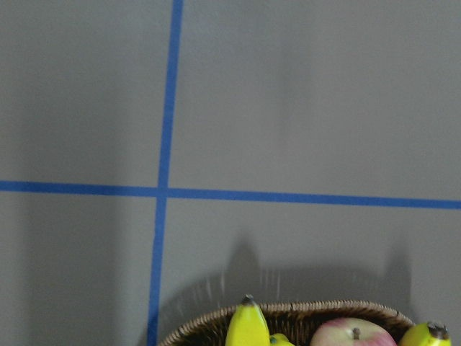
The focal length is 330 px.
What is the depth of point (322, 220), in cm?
33.0
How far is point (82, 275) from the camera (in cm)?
31.0
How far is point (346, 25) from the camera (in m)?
0.31
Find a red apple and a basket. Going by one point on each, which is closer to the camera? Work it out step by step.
Red apple: at (344, 331), depth ≈ 26.5 cm
Basket: at (297, 320), depth ≈ 29.8 cm
Compare the depths: 26.5 < 29.8
Answer: red apple
